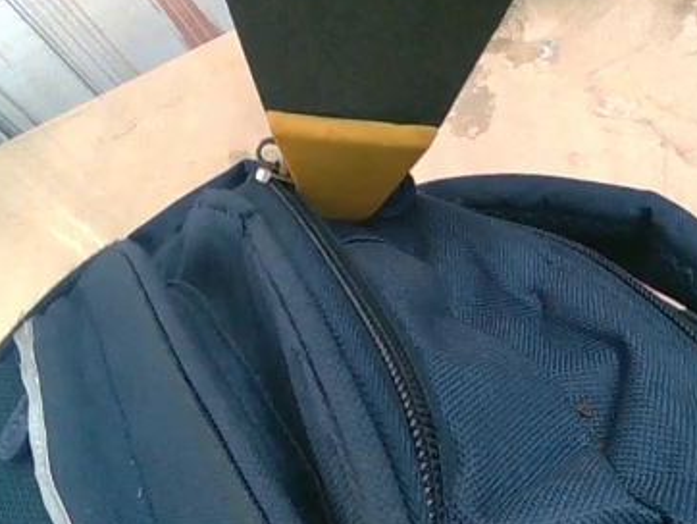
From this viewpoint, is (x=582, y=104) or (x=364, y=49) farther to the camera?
(x=582, y=104)

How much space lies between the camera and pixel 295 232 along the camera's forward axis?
0.472 ft

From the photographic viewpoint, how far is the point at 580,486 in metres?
0.104

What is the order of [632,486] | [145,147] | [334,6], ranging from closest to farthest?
[632,486]
[334,6]
[145,147]

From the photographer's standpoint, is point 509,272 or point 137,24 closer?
point 509,272

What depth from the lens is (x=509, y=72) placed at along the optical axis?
393mm

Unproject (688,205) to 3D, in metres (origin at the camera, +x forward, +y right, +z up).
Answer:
(0.289, 0.135, 0.023)

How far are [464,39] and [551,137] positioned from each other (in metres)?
0.214

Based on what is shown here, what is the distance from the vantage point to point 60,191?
562 millimetres

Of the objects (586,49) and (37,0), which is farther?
(37,0)

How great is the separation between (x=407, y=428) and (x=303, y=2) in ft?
0.275

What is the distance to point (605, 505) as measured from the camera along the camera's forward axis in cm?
10.0

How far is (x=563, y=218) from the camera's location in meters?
0.183

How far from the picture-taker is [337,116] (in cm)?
15.6

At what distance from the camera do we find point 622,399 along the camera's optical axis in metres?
0.119

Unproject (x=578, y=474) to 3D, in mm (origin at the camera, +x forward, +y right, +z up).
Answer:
(106, 34, -31)

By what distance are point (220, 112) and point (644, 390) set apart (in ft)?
1.433

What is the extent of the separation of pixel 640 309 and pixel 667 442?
3.2 centimetres

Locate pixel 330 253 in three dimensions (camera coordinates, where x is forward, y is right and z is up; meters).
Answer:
(0.134, -0.003, 0.001)

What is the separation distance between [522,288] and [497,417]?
41 millimetres

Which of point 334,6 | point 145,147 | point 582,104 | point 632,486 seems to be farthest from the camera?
point 145,147

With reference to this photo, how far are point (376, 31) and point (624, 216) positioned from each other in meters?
0.072

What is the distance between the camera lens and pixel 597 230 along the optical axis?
0.579 feet
